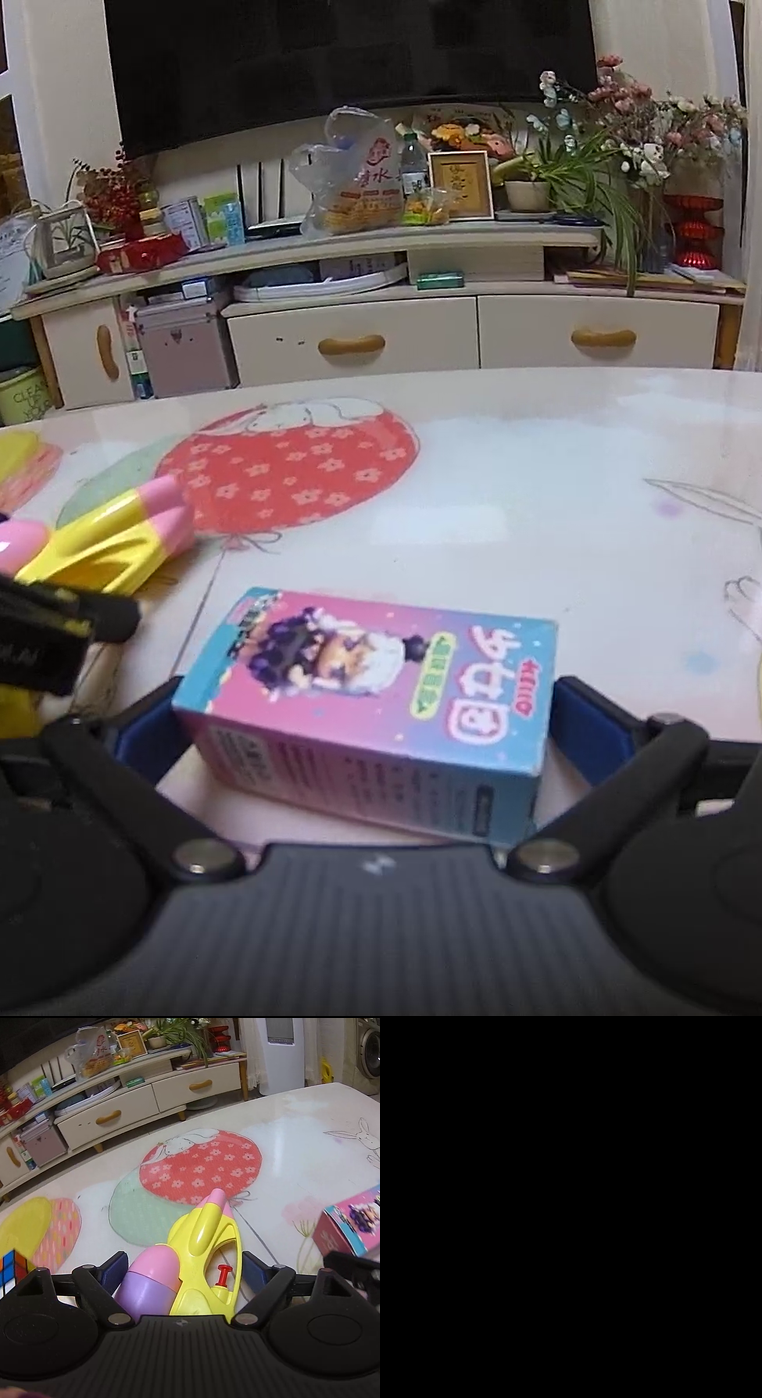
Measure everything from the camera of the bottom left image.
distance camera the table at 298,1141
0.237 m

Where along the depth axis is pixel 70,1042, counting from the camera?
0.834 m

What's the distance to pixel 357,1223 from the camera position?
0.113 m

